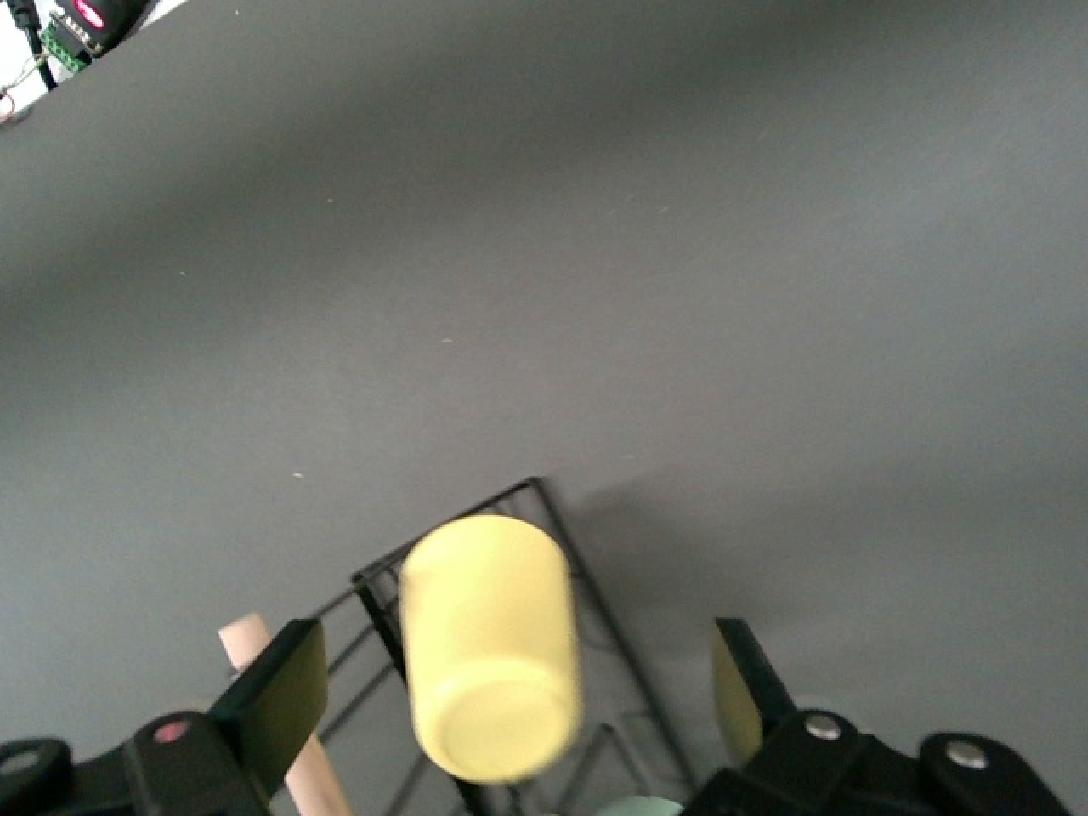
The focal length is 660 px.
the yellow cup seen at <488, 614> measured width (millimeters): 64
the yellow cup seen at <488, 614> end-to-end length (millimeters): 98
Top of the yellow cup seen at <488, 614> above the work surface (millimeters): 160
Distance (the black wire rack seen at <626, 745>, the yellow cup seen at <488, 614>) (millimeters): 196
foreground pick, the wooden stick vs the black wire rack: wooden stick
